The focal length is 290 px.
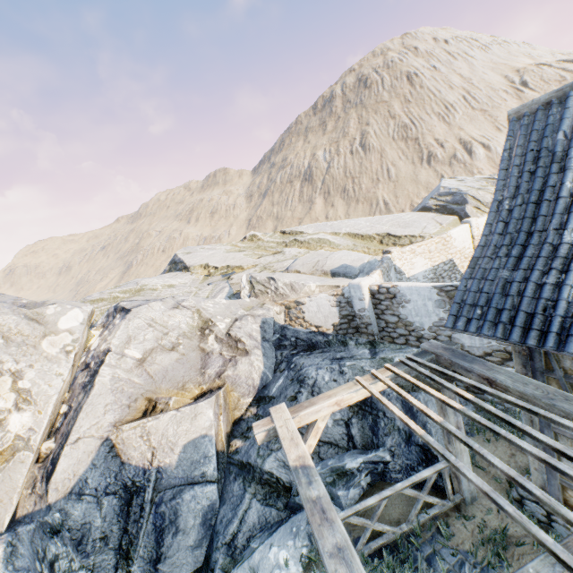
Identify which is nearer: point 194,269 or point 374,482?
point 374,482

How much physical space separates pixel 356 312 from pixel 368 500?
627 centimetres

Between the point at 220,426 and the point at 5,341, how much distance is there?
19.1 feet

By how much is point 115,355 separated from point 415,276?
563 inches

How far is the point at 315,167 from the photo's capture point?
66.2 meters

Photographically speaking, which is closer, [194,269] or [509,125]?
[509,125]

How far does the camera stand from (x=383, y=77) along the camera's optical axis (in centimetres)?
7006

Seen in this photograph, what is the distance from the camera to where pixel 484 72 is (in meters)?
61.5

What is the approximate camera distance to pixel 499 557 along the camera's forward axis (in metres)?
4.34

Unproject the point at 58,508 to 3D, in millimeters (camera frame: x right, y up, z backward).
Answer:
(-4502, -4378, -5660)

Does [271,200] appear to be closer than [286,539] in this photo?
No

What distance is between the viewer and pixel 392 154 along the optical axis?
56.3 meters

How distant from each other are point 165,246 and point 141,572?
80910mm

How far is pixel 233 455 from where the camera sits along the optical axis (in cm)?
679

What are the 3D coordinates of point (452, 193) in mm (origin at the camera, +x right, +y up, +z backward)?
(13451, 7505, -23203)

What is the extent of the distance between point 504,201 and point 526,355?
236cm

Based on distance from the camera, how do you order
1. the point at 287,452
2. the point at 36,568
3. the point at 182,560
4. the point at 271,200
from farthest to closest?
the point at 271,200 > the point at 182,560 > the point at 36,568 > the point at 287,452

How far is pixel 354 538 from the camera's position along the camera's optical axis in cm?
518

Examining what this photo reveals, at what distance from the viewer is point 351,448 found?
649cm

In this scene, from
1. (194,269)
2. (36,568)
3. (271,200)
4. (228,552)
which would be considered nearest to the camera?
(36,568)

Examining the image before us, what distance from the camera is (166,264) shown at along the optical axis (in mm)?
71625

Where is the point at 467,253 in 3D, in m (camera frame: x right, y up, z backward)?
(10.91, 1.97, -17.23)

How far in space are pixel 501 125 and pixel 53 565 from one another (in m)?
69.2
